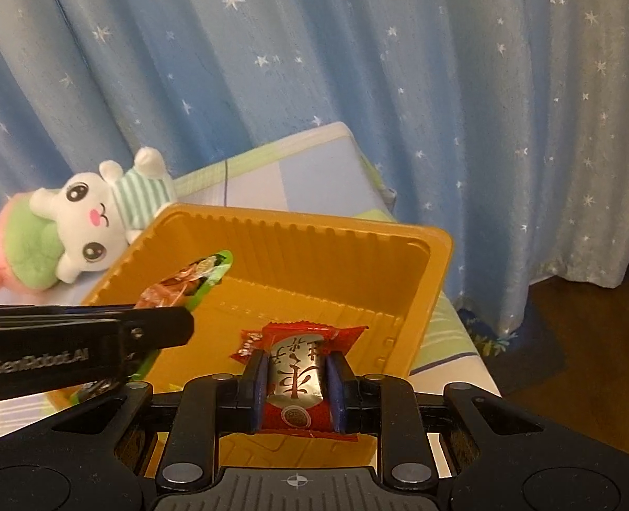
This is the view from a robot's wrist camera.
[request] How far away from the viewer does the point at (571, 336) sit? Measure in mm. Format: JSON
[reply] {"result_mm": 953}
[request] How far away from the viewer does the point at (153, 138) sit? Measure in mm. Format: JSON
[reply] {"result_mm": 583}
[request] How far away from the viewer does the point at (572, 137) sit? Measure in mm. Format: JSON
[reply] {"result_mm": 764}
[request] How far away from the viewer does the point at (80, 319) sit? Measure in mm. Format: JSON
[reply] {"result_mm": 110}
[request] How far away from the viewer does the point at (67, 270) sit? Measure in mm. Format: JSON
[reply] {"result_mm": 427}
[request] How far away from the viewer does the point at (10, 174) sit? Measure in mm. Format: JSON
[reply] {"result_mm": 581}
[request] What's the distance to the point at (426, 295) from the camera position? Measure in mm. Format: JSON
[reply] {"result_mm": 204}
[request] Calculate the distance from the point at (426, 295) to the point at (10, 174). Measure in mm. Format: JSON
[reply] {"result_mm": 771}
